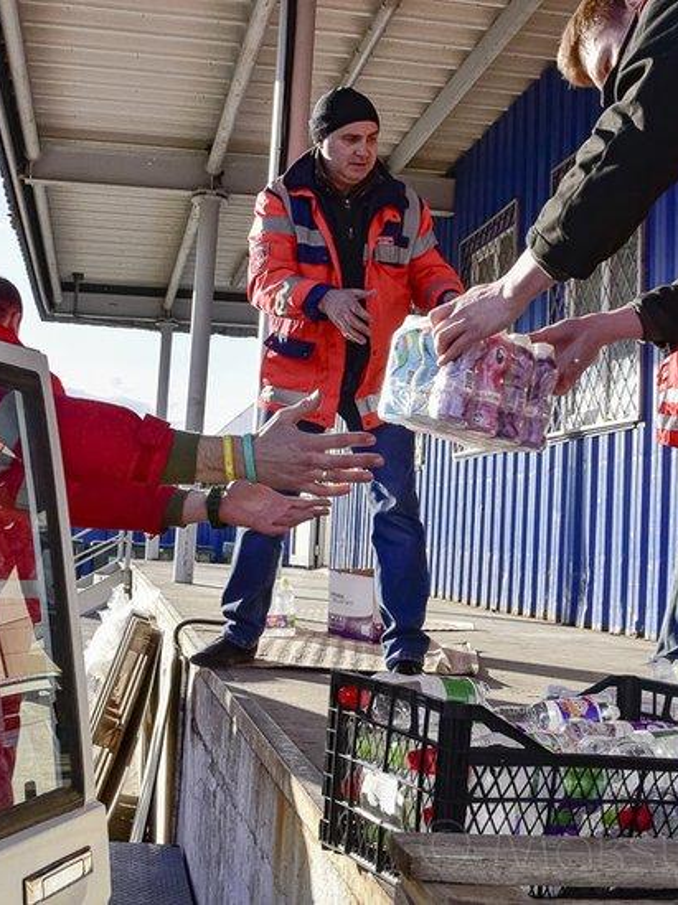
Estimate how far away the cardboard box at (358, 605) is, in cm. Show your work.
Endpoints: (354, 569), (355, 640)
True size ≈ 33.1 cm
Size in pixels = √((355 − 354)² + (640 − 569)²) = 71 px
Focal length ≈ 1250 px
Depth = focal length × true size ÷ size in pixels = 1250 × 33.1 ÷ 71 = 582.7 cm
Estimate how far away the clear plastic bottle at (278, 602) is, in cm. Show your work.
Endpoints: (285, 578), (279, 634)
True size ≈ 28.5 cm
Size in pixels = √((285 − 279)² + (634 − 578)²) = 56 px
Depth = focal length × true size ÷ size in pixels = 1250 × 28.5 ÷ 56 = 636.2 cm
